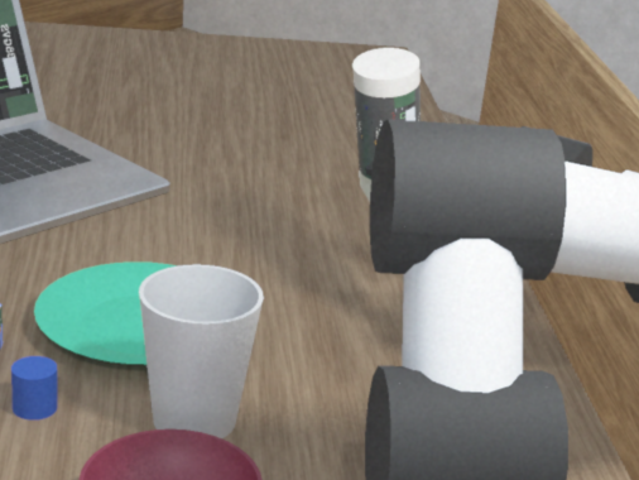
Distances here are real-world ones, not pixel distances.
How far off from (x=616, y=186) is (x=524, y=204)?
4.37 inches

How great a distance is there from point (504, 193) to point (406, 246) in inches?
2.41

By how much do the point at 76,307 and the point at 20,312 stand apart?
0.047 metres

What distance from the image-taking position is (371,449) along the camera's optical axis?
0.707m

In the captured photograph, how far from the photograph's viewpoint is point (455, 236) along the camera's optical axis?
682 millimetres

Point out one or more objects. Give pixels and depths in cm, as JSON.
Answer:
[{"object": "cylinder", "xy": [34, 388], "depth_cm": 92.2}, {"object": "cup", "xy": [198, 351], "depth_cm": 87.8}]

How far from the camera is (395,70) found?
3.075ft

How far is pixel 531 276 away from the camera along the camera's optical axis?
0.712 m

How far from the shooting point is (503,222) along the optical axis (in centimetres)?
68.2

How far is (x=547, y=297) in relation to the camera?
158.2 cm

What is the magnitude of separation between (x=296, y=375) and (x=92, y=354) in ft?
0.540

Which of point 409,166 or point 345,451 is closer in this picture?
point 409,166

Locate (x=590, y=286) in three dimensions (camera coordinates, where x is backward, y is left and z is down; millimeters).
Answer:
(-1425, -312, 53)

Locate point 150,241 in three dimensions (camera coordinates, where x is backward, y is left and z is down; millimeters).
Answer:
(-1219, 164, 2)

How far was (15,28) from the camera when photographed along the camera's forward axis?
142.5 cm

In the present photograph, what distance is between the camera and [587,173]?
755 mm
